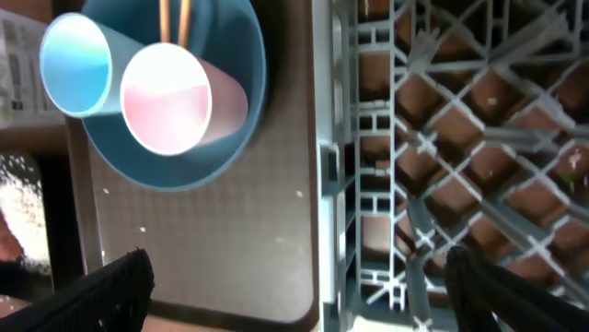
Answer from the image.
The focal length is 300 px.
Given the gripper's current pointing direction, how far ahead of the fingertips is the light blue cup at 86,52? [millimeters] 198 mm.
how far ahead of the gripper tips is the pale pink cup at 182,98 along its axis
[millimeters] 186 mm.
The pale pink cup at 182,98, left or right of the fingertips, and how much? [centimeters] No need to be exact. Left by 10 cm.
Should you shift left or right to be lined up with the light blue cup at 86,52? Left.
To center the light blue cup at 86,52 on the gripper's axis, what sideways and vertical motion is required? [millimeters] Left by 177 mm, up by 53 mm.
